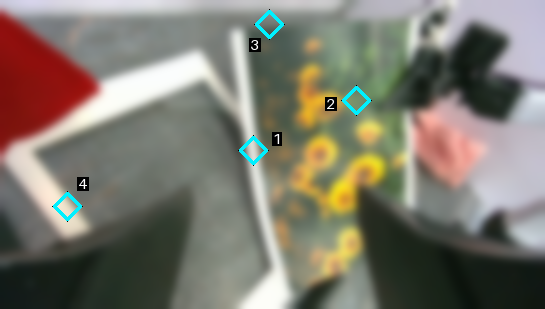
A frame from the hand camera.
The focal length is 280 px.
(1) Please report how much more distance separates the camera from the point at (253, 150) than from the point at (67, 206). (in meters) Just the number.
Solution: 0.096
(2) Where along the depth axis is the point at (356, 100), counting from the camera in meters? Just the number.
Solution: 0.431
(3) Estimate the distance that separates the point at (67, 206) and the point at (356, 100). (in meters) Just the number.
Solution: 0.408
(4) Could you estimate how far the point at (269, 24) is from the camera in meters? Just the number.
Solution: 0.679
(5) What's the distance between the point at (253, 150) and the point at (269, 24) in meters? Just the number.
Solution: 0.411
